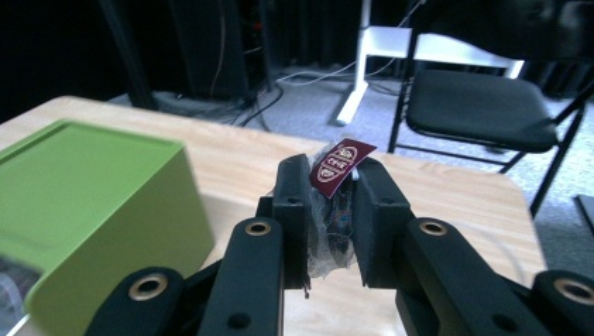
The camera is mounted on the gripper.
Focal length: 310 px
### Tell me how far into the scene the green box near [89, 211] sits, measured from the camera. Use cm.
19.3cm

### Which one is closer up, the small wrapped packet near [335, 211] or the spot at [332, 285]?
the small wrapped packet near [335, 211]

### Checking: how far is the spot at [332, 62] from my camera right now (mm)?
2124mm

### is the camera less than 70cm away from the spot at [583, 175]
no

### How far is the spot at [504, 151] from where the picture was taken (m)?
1.348m

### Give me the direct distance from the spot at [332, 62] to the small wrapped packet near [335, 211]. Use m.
2.175m

